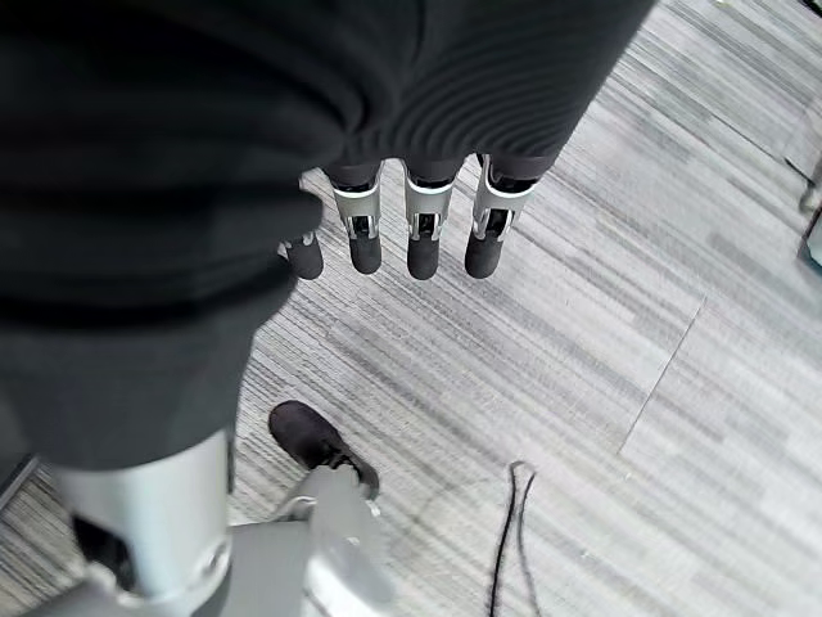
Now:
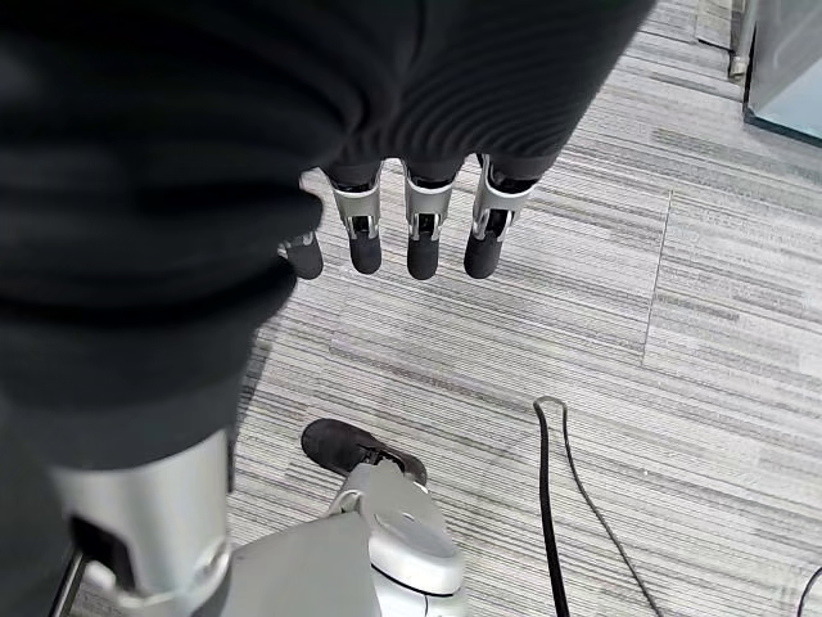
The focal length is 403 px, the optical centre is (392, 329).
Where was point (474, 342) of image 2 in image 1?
[468, 378]
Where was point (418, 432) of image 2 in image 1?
[384, 445]
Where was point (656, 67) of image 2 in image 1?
[736, 171]
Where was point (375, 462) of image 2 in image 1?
[335, 465]
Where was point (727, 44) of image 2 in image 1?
[809, 174]
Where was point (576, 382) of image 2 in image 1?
[550, 449]
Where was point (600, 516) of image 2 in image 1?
[530, 580]
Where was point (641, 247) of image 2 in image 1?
[658, 342]
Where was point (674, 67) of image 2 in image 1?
[752, 178]
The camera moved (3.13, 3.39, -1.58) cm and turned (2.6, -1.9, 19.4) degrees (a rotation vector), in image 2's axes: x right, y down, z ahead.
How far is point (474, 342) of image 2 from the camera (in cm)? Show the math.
Same point in image 1: (468, 378)
Lens distortion: small
With the camera's turn undone = (468, 378) rotated by (-2.6, 1.9, -19.4) degrees = (497, 366)
Disparity in y = 366 - 342 = 24 px
Pixels from centre = 366 - 329 = 37 px
Depth = (focal length · move down - pixels from centre · move ahead) / disparity = (403 · 3.39 - 37 · (-1.58)) / 24 = (1366.17 - (-58.46)) / 24 = 1424.63 / 24 = 59.4 cm
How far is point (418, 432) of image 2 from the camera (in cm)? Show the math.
Same point in image 1: (384, 445)
Lens distortion: small
With the camera's turn undone = (384, 445) rotated by (-2.6, 1.9, -19.4) degrees = (440, 459)
Disparity in y = 459 - 432 = 27 px
Pixels from centre = 459 - 329 = 130 px
Depth = (focal length · move down - pixels from centre · move ahead) / disparity = (403 · 3.39 - 130 · (-1.58)) / 27 = (1366.17 - (-205.4)) / 27 = 1571.57 / 27 = 58.2 cm
